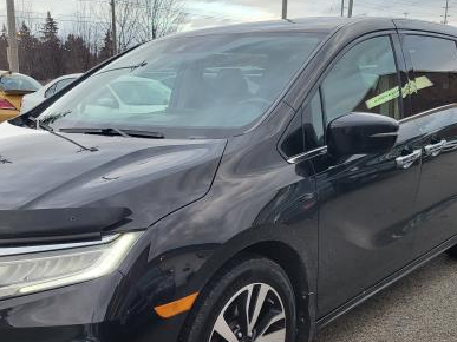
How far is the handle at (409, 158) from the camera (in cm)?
301.4
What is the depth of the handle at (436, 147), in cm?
326.4
